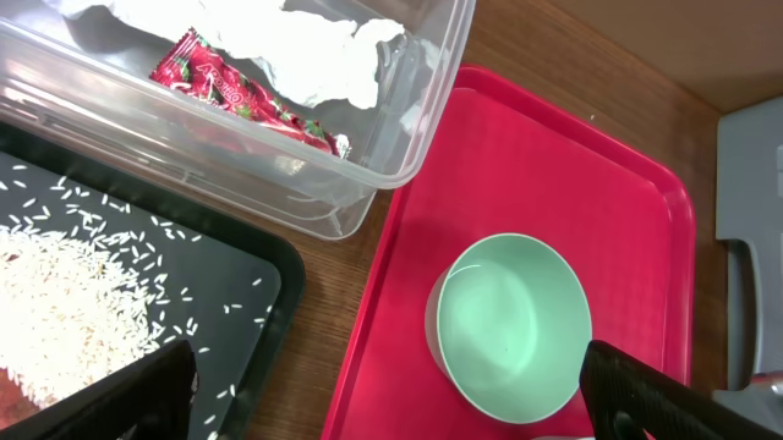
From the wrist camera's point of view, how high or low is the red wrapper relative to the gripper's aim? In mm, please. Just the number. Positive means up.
+48
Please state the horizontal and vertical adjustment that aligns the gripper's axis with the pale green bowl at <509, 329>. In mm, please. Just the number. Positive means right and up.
[+90, -136]
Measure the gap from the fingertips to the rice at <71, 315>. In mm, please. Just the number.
214
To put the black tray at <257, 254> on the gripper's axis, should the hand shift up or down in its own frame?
down
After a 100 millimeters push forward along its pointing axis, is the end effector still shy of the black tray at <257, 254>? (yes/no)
Yes.
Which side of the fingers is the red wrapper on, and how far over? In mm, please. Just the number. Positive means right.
-128
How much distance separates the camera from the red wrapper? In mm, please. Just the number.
251
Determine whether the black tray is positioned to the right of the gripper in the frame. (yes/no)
No.
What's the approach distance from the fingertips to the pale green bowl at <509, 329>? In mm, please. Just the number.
166
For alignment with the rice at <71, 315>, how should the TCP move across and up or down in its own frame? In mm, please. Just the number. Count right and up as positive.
[-176, -70]
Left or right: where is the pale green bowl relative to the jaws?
right
